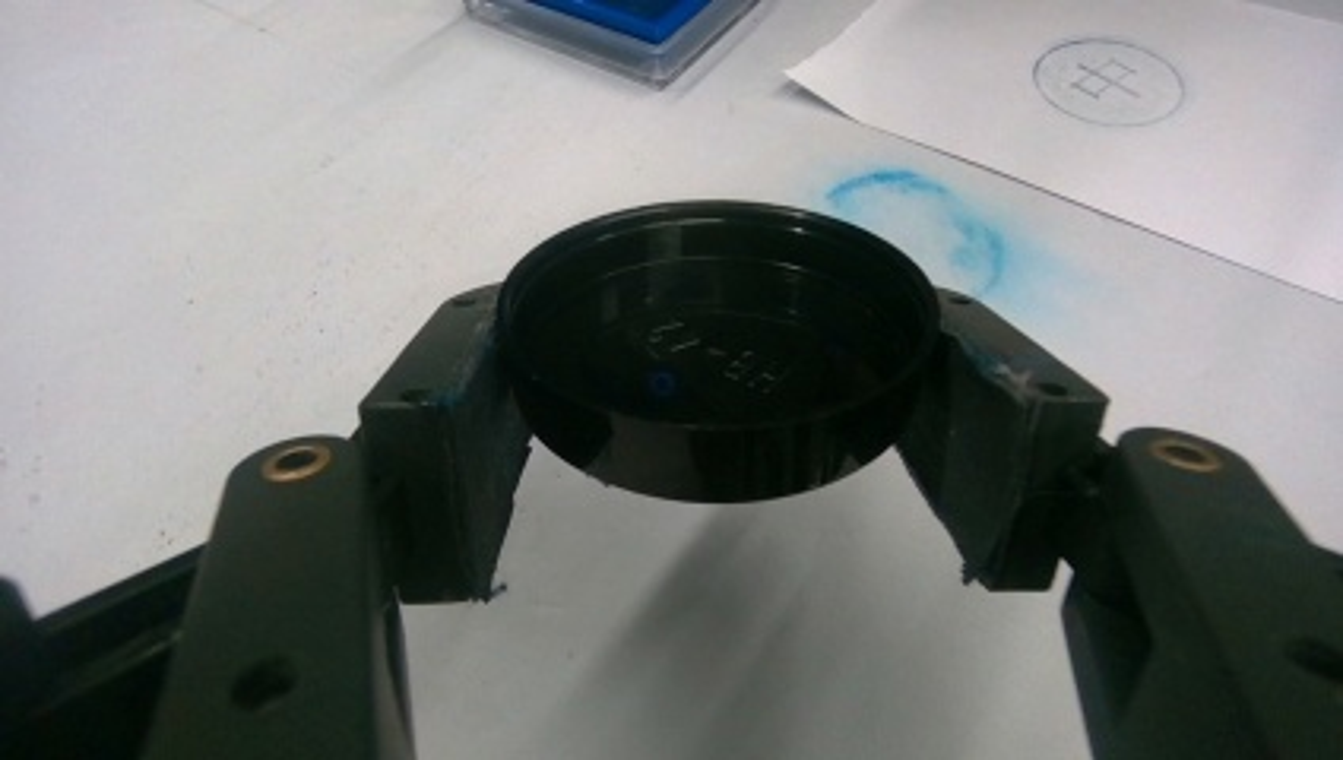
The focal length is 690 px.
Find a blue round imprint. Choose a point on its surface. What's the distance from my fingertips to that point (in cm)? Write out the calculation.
Where the fingertips would meet: pixel (702, 350), depth ~ 10.8 cm
Blue round imprint: pixel (891, 201), depth ~ 17.9 cm
Ahead = object depth - fingertip depth = 17.9 - 10.8 = 7.1 cm
Right of the fingertips ~ 5.3 cm
Down from the fingertips ~ -4.2 cm
Straight-line distance = sqrt(ahead**2 + right**2 + down**2) = sqrt(7.1**2 + 5.3**2 + (-4.2)**2) = 9.8 cm
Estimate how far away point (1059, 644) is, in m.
0.12
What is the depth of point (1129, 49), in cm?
20.3
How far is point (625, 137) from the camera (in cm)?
20.1
